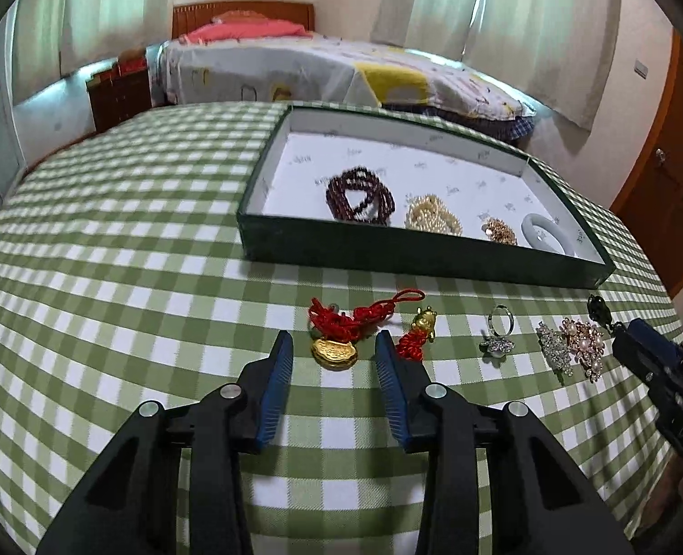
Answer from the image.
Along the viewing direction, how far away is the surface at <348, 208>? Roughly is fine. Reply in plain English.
About 8 inches.
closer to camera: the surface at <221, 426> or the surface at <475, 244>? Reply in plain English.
I'd say the surface at <221, 426>.
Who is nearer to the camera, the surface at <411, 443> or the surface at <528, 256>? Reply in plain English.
It looks like the surface at <411, 443> is nearer.
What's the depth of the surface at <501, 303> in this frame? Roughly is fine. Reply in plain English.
It's about 7 inches away.
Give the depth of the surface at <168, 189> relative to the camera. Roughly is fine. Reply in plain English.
Roughly 8 inches.
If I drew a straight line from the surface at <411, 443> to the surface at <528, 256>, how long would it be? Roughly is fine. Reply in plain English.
The distance is about 6 inches.
